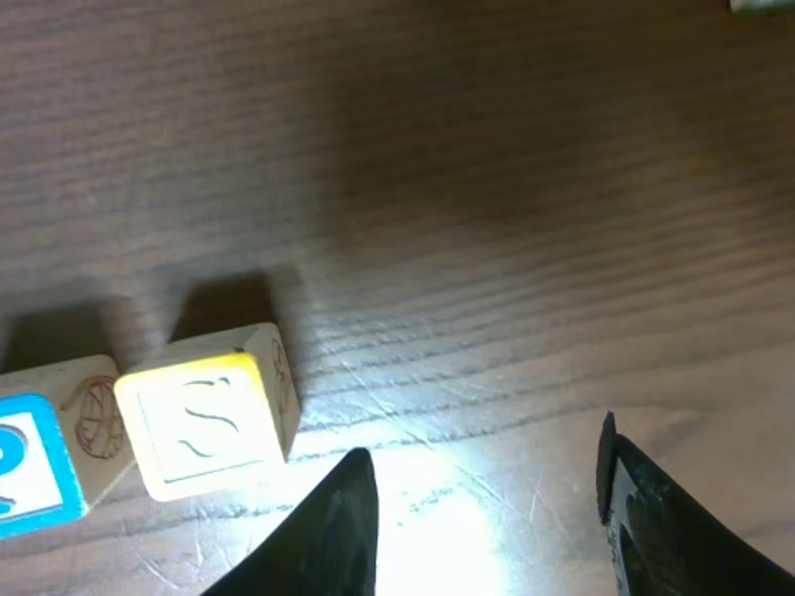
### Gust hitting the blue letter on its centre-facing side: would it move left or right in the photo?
left

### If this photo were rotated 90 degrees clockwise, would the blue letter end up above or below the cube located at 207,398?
above

